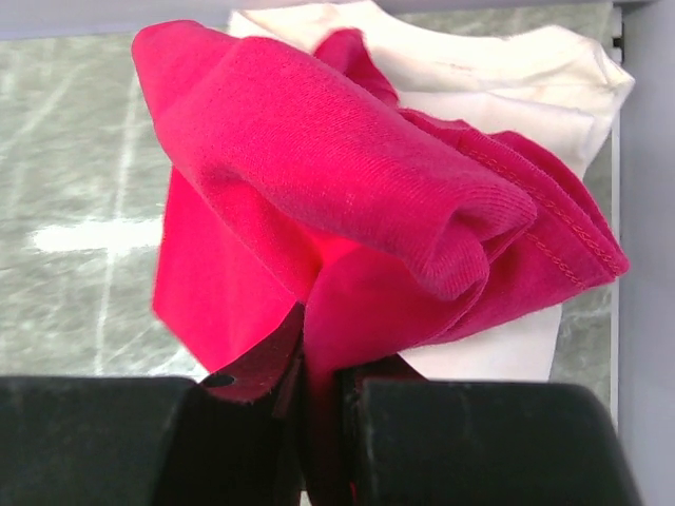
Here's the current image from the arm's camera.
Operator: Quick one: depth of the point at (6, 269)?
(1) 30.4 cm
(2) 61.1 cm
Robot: 1
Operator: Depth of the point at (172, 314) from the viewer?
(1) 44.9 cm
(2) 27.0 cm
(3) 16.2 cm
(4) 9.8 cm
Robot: 2
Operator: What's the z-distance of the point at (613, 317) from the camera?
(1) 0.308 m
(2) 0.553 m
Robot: 1
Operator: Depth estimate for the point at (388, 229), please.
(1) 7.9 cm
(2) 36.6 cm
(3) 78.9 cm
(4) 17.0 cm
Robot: 1
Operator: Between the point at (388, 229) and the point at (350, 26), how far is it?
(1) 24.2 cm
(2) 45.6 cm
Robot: 1
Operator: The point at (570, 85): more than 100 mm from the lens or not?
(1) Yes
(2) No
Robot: 1
